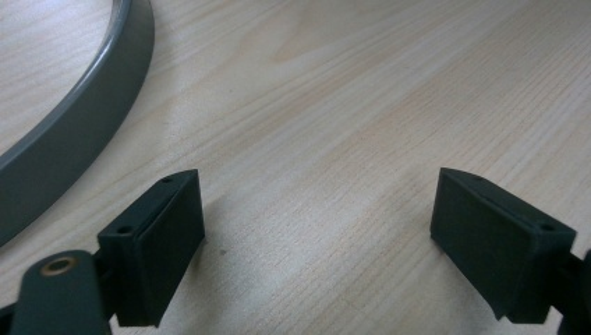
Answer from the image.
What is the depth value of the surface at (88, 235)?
Maybe 10.3 cm.
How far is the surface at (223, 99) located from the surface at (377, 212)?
Best guess: 7.9 cm.
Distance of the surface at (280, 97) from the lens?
13.3 cm, roughly.
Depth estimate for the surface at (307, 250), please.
Close to 10.1 cm.
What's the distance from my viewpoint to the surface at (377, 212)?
I'd estimate 10.7 cm.
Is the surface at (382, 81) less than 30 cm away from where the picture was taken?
Yes
